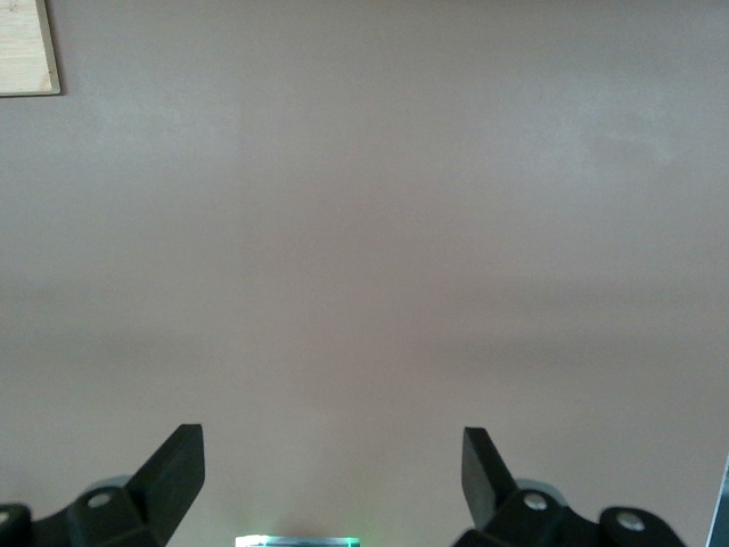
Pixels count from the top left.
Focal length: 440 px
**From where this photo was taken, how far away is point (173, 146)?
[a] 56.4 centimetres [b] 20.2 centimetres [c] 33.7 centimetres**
[a]

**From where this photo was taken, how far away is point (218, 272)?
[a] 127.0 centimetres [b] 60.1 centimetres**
[b]

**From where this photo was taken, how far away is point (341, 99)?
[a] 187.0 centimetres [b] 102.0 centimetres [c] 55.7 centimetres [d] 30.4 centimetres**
[c]

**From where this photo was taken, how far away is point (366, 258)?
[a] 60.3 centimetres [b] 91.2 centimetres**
[a]

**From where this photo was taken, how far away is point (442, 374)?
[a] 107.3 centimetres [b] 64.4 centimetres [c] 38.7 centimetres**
[b]

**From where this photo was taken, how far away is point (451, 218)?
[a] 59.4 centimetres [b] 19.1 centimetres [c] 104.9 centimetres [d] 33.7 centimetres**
[a]

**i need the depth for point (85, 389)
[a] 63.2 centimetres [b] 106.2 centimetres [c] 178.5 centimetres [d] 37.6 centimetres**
[a]

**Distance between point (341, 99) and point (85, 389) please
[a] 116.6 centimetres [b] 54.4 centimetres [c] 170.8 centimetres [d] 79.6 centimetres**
[b]

